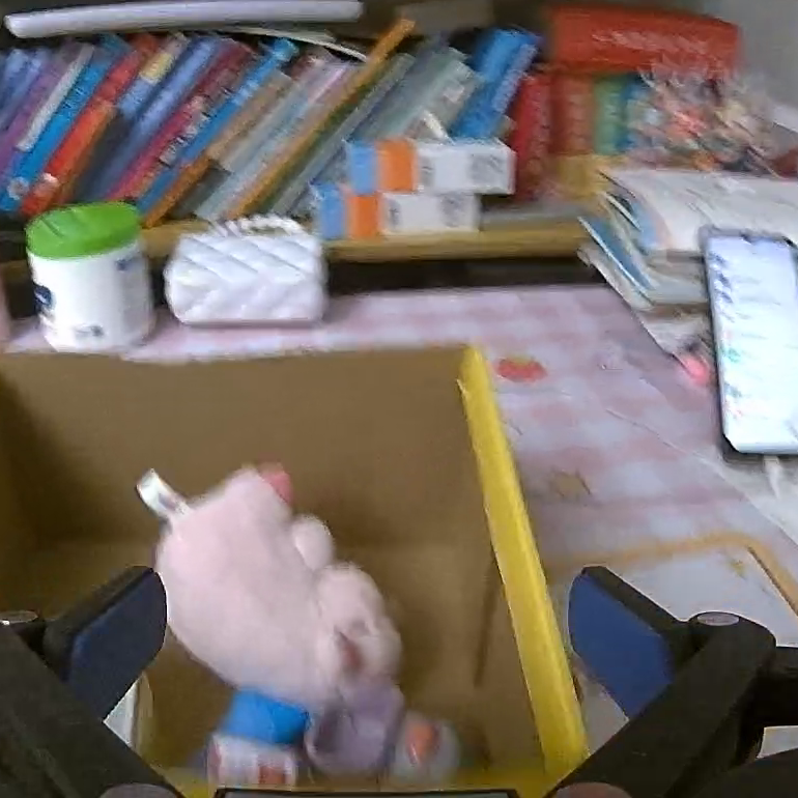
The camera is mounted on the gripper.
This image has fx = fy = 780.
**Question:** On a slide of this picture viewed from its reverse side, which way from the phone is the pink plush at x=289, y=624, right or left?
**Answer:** right

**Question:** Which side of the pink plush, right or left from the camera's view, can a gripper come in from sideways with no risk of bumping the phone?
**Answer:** left

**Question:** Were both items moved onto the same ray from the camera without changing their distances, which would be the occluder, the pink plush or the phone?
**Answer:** the pink plush

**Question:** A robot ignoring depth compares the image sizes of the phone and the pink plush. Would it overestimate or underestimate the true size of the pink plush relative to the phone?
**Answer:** overestimate

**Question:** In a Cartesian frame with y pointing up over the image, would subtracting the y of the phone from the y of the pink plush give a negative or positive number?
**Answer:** negative

